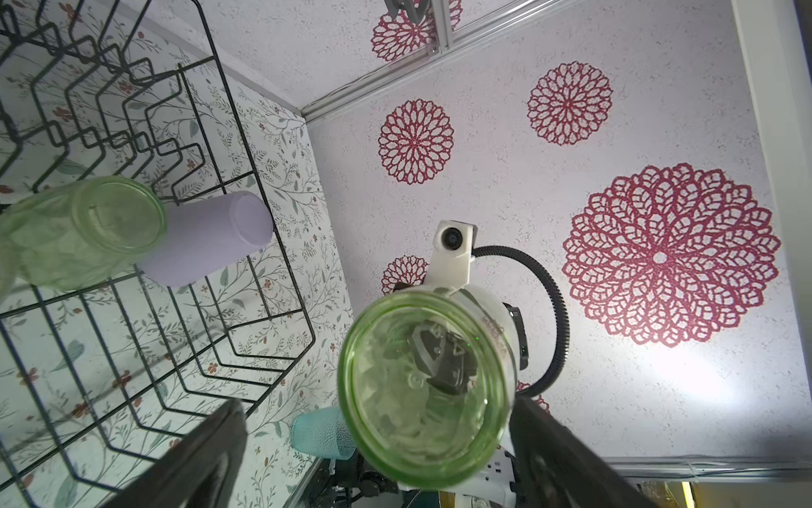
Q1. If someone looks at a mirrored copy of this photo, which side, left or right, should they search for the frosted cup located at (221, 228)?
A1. right

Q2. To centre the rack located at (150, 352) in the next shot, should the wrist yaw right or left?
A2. left

